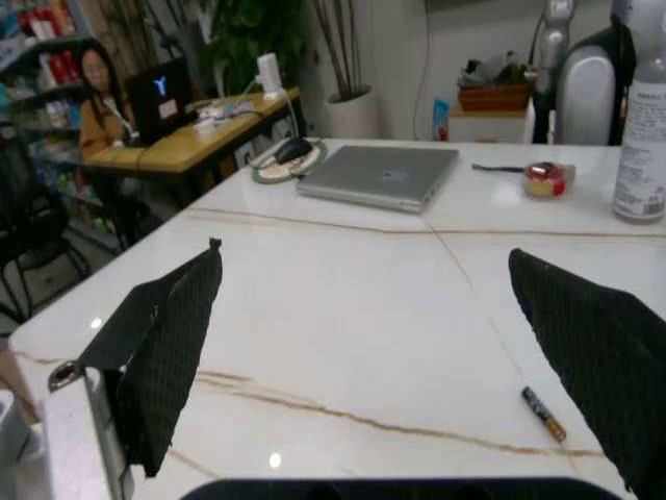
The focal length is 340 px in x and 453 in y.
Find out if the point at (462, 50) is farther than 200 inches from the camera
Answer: no
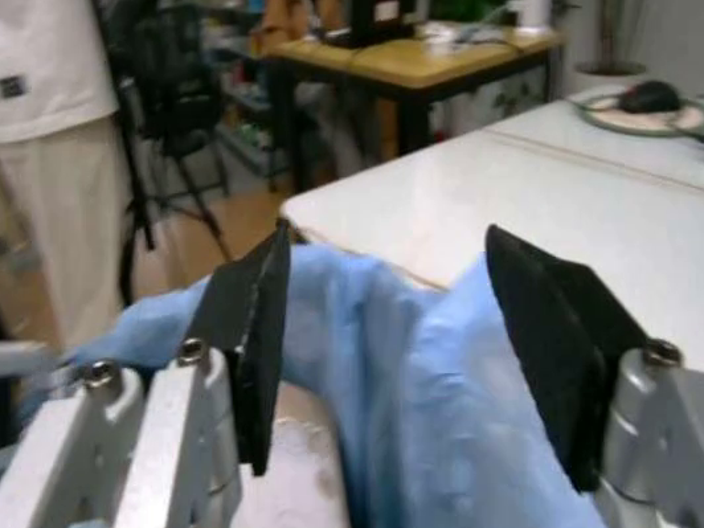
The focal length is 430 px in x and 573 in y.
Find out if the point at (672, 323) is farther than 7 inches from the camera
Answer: yes
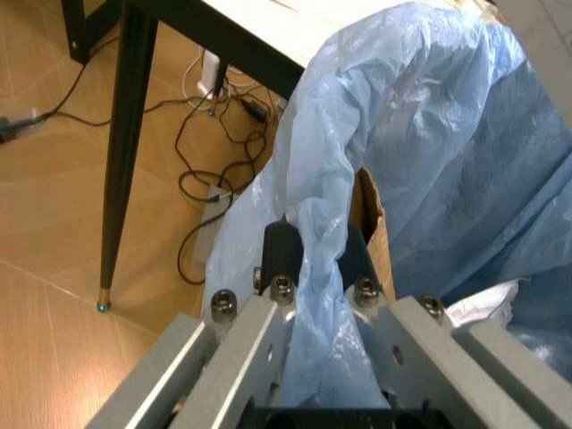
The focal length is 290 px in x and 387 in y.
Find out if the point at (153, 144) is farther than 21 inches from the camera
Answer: yes
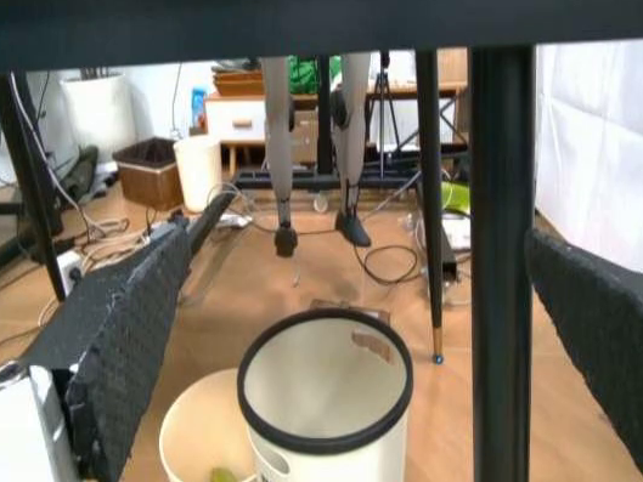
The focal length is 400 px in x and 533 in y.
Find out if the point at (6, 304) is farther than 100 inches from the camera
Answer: no
